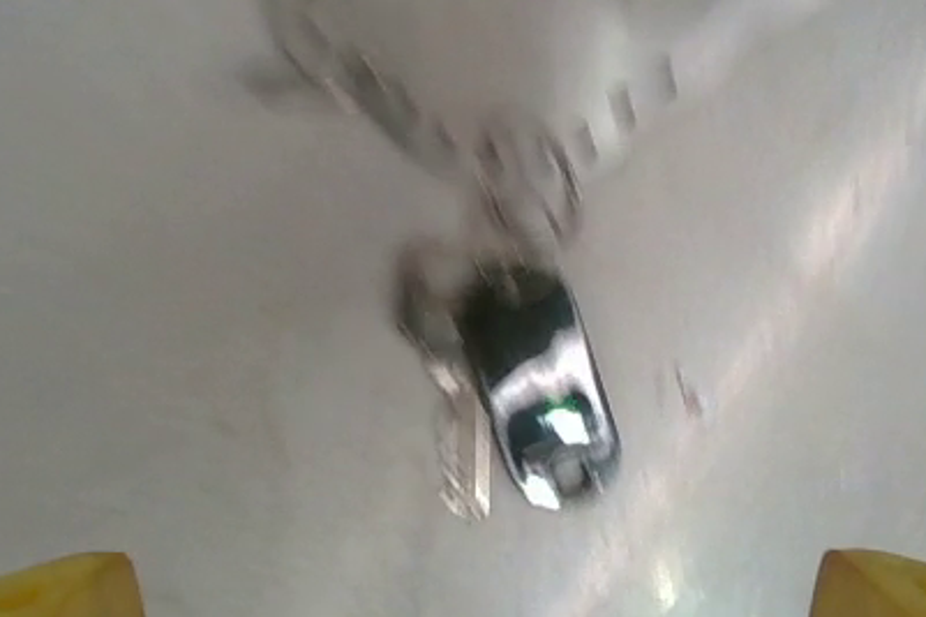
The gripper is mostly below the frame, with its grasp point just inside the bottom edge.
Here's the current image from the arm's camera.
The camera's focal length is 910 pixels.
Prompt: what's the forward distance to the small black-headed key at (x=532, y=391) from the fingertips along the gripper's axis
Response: 76 mm

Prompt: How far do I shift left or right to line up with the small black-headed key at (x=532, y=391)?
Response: right: 12 mm

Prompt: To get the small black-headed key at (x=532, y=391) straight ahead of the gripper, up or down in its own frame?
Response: down

